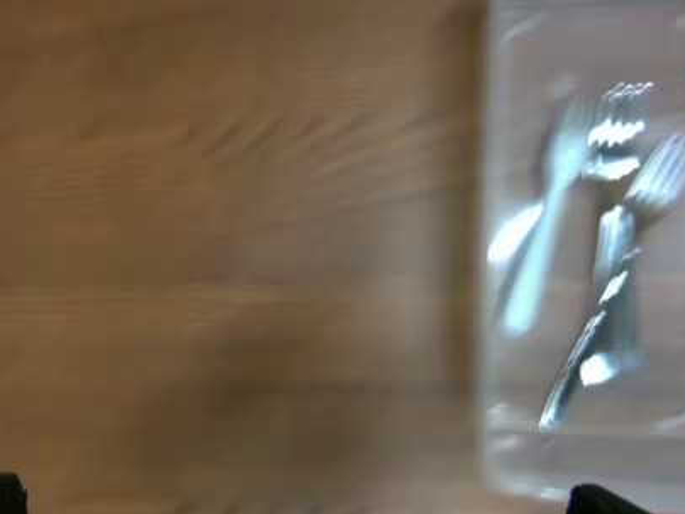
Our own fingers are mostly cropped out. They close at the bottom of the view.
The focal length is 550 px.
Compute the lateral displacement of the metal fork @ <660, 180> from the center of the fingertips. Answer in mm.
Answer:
244 to the right
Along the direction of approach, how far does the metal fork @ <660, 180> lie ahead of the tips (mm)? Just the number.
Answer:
298
